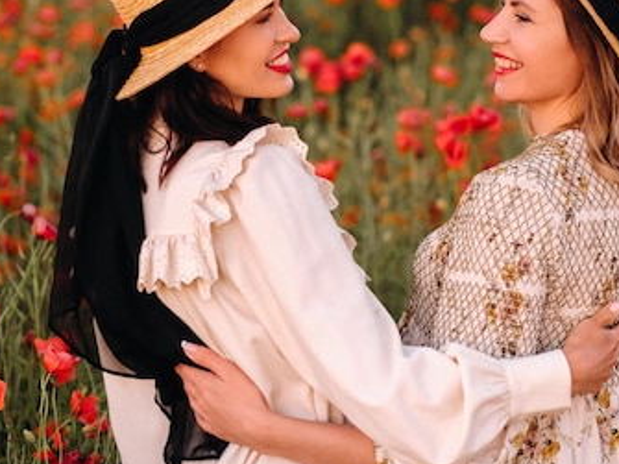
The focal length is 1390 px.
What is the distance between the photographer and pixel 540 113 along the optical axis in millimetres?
2418

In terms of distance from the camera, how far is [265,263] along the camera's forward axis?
2.05 metres

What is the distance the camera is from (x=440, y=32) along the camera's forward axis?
5634 mm

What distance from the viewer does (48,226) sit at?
3027 mm

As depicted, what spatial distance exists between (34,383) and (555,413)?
1211 millimetres

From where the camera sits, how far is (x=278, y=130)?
84.4 inches

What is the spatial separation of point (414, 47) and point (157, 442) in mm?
3996

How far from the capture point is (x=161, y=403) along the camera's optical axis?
2325 millimetres

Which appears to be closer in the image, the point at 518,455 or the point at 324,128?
the point at 518,455

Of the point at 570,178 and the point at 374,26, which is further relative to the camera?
the point at 374,26

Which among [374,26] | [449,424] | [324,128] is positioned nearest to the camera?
[449,424]

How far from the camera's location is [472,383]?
204cm

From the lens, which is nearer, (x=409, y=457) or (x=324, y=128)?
(x=409, y=457)

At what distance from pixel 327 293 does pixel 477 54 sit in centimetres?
368

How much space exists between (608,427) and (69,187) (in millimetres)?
975

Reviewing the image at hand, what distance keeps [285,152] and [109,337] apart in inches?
17.4

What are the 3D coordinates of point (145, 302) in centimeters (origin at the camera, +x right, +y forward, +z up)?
(-26, 222, -11)

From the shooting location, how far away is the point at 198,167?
2.11m

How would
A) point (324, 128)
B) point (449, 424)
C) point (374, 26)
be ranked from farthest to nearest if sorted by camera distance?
point (374, 26), point (324, 128), point (449, 424)

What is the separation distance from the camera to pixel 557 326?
2.23 m

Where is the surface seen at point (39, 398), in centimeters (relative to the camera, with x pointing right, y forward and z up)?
(-57, 293, -35)

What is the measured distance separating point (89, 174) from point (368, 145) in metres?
2.23

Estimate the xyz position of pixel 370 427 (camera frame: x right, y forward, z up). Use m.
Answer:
(0.09, 2.04, -0.29)
